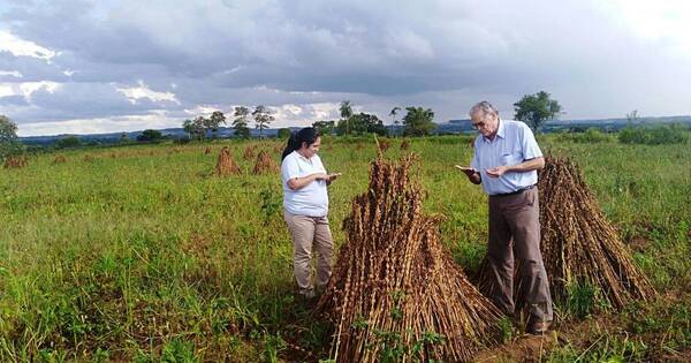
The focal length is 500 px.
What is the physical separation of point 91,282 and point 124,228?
1891 millimetres

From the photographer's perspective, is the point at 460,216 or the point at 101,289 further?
the point at 460,216

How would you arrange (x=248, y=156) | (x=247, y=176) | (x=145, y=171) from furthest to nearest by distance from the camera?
(x=248, y=156) > (x=145, y=171) > (x=247, y=176)

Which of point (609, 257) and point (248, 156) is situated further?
point (248, 156)

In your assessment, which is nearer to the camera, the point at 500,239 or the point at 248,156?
the point at 500,239

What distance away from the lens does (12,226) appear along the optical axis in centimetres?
704

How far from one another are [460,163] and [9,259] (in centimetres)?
1326

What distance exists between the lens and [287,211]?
4363 millimetres

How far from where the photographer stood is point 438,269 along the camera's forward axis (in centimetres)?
381

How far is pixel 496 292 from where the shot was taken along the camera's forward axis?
14.4 ft

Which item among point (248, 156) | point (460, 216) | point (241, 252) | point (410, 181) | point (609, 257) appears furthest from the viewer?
point (248, 156)

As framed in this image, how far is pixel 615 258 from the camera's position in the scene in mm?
4660

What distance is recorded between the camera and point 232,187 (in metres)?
10.8

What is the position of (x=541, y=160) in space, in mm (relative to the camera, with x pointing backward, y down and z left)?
(-3867, -161, -1526)

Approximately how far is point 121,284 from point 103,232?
197 cm

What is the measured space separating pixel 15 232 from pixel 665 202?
9265mm

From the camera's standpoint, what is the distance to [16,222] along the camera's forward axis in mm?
7391

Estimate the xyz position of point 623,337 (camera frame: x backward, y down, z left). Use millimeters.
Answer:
(-3842, 1200, -2147)

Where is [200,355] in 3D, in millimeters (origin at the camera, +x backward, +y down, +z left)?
(-3682, 1287, 1069)

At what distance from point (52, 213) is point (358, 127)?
40187 millimetres

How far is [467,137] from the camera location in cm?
3388

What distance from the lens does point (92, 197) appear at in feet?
32.5

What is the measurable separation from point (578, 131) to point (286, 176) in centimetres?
3376
